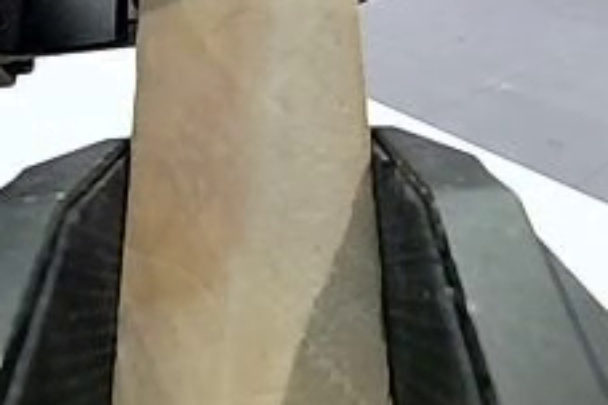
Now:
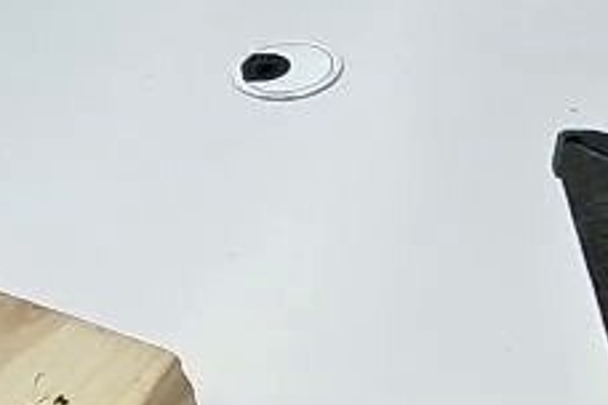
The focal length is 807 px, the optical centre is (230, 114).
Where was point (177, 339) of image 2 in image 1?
out of view
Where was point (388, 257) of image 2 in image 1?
out of view
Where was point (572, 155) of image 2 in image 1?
on the gripper
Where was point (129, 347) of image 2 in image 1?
out of view
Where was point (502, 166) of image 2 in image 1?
out of view
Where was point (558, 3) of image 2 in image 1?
out of view
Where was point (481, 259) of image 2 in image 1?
out of view
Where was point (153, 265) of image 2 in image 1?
out of view
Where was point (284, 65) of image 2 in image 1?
out of view
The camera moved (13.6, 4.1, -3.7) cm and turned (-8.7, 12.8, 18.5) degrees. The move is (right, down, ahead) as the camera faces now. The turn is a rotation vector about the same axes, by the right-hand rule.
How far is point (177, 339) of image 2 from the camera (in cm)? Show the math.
In image 1: out of view, so can't triangulate
Depth by eye ≈ 28.4 cm
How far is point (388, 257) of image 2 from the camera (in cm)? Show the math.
In image 1: out of view, so can't triangulate
Depth by eye ≈ 30.2 cm
